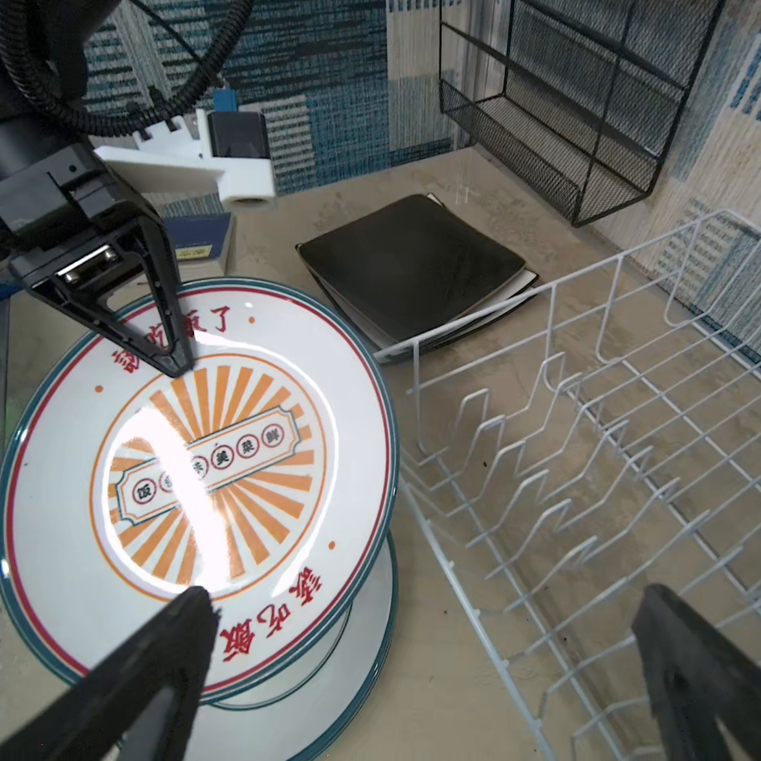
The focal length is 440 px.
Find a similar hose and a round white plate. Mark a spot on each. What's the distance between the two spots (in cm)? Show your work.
Similar hose: pixel (13, 12), depth ≈ 19.0 cm
Round white plate: pixel (220, 479), depth ≈ 23.7 cm
Difference in the image plane ≈ 21.2 cm
Depth difference = 23.7 - 19.0 = 4.7 cm
Total distance = √(difference in the image plane² + depth difference²) = √(21.2² + 4.7²) = 21.7 cm
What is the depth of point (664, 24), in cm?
48.4
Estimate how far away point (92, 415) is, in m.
0.241
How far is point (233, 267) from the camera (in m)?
0.567
